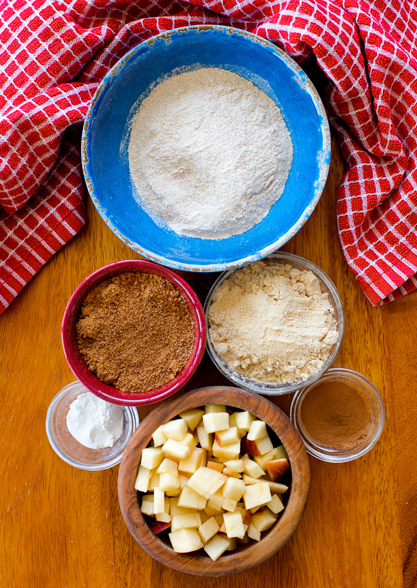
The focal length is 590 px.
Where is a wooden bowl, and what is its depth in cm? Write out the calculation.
Pixel: (243, 551)
Edges: (147, 551), (285, 415)
Span in the image = sqrt((285 - 147)**2 + (551 - 415)**2) = 194 px
Real span ~ 15.3 cm
Depth = focal length * real span / span in the image = 590 * 15.3 / 194 = 46.5 cm
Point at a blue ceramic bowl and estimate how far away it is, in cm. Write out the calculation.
Pixel: (117, 130)
Edges: (87, 185), (320, 102)
Span in the image = sqrt((320 - 87)**2 + (185 - 102)**2) = 247 px
Real span ~ 19.9 cm
Depth = focal length * real span / span in the image = 590 * 19.9 / 247 = 47.5 cm
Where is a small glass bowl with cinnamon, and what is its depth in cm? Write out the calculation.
Pixel: (339, 416)
Edges: (308, 452), (369, 381)
Span in the image = sqrt((369 - 308)**2 + (452 - 381)**2) = 94 px
Real span ~ 8.1 cm
Depth = focal length * real span / span in the image = 590 * 8.1 / 94 = 50.8 cm
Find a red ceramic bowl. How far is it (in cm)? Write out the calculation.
Pixel: (82, 365)
Edges: (69, 366), (198, 300)
Span in the image = sqrt((198 - 69)**2 + (366 - 300)**2) = 145 px
Real span ~ 11.6 cm
Depth = focal length * real span / span in the image = 590 * 11.6 / 145 = 47.2 cm
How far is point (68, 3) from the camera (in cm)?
47.9
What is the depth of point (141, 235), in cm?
48.6
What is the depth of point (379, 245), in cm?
50.7
